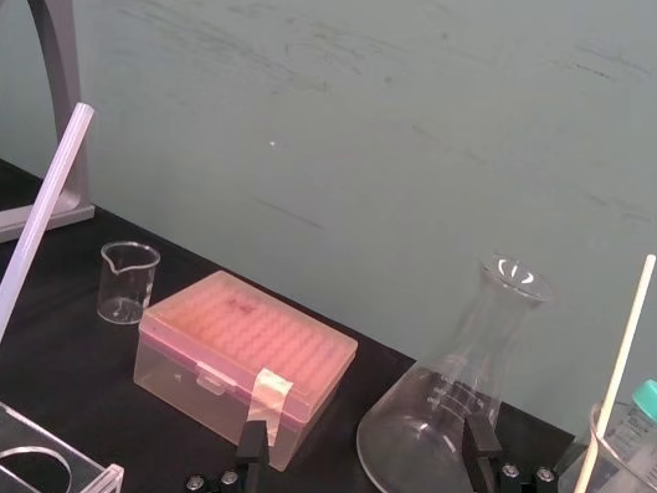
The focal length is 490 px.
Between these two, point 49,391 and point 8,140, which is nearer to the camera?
point 49,391

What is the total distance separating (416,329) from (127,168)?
0.525m

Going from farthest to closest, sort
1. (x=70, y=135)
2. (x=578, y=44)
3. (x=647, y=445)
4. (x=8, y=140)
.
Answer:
(x=8, y=140) > (x=578, y=44) > (x=647, y=445) > (x=70, y=135)

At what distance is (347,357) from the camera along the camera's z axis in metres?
0.317

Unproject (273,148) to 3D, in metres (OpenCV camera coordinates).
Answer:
(-0.077, -0.139, 0.702)

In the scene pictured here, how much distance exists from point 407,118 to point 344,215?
6.24 inches

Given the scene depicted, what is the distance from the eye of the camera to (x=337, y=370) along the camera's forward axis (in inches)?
11.93

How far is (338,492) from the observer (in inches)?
11.08

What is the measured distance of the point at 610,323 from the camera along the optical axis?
610 mm

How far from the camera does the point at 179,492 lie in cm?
25.4

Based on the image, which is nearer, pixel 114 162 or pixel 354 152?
pixel 354 152

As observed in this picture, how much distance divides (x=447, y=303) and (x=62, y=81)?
0.519m

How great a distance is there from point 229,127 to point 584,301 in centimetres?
54.0

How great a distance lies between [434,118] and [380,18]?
0.454 ft

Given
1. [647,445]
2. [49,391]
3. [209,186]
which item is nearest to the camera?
[647,445]

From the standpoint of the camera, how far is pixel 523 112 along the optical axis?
0.579 m

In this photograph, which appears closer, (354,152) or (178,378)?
(178,378)

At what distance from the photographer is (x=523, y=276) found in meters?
0.270

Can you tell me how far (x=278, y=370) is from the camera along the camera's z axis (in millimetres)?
284

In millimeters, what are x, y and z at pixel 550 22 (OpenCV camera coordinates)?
(248, -250, 545)

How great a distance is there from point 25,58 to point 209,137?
0.344 meters

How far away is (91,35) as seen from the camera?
0.748 m

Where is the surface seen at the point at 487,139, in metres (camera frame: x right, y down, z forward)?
(0.196, -0.131, 0.602)
